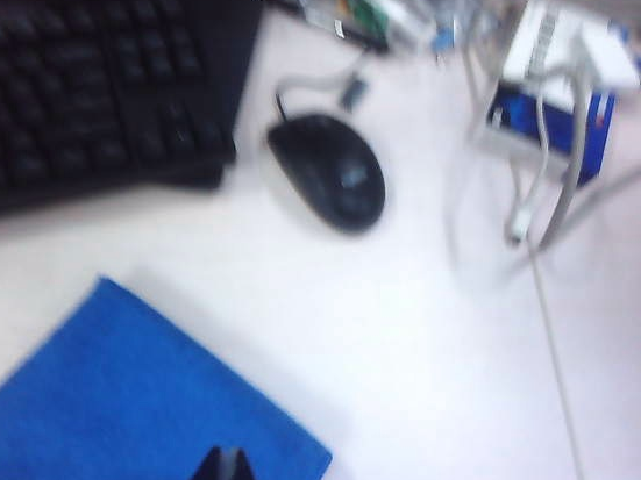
### Which way should the end effector shift to line up with the black mouse seen at (x=329, y=172), left or right?
right

### Which way and how far, horizontally and vertically, to line the fingers up with the black keyboard seen at (x=49, y=80)? Roughly is fine.
left by 144mm, up by 5mm

### Test item: indicate whether the rag seen at (x=119, y=418) is located left or right of the gripper.
left

### Along the gripper's pointing direction, would the black mouse seen at (x=329, y=172) lie beyond a 150mm advance? True or false?
true

